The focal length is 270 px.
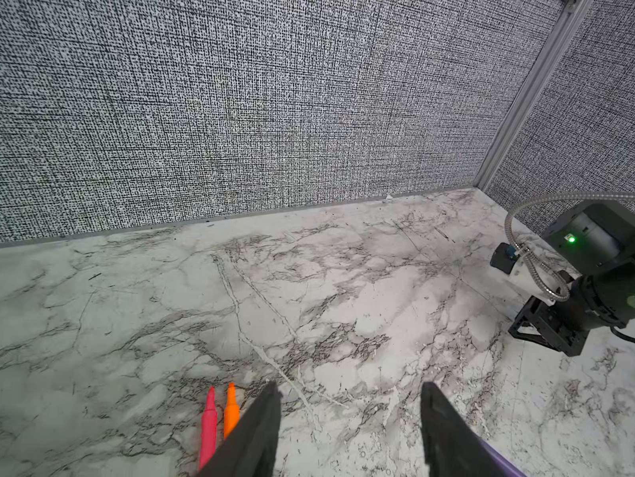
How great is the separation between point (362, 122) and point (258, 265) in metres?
0.361

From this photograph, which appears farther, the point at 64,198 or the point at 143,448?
the point at 64,198

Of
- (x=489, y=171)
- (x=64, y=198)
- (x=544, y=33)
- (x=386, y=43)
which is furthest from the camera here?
(x=489, y=171)

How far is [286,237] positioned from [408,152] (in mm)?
392

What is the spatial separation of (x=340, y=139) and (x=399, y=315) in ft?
1.200

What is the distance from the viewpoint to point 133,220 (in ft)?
1.678

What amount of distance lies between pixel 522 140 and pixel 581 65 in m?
0.187

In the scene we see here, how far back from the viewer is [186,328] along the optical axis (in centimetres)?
36.6

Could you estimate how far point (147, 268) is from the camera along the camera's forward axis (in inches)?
16.79

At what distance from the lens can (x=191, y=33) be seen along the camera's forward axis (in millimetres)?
403

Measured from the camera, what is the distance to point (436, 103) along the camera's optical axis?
0.614m

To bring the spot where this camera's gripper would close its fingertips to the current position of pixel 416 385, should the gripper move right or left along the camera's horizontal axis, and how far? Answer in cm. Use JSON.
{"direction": "right", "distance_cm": 12.2}

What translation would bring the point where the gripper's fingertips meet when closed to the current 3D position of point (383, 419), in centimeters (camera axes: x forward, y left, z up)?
(21.7, -7.0, -15.2)

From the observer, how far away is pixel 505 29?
0.561 metres

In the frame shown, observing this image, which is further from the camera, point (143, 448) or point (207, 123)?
point (207, 123)

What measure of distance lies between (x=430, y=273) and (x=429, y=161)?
0.357 m

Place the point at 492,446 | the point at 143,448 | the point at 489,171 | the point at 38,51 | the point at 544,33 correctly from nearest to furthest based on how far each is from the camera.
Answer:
the point at 143,448
the point at 492,446
the point at 38,51
the point at 544,33
the point at 489,171

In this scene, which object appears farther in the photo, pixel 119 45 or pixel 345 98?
pixel 345 98

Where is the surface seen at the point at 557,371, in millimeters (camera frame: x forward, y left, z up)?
(377, -380, -196)

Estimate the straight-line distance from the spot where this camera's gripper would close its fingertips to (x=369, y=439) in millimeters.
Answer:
263

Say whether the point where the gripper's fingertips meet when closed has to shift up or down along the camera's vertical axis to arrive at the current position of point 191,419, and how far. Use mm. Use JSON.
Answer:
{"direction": "down", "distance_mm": 127}

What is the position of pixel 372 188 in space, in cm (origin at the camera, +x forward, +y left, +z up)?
(68.5, -14.6, 12.2)

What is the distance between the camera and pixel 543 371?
1.228 feet

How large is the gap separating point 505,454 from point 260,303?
1.193 ft

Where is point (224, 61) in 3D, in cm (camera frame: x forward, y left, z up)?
(43.4, 14.0, 25.5)

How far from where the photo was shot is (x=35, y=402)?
0.298 metres

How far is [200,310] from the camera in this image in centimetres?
38.7
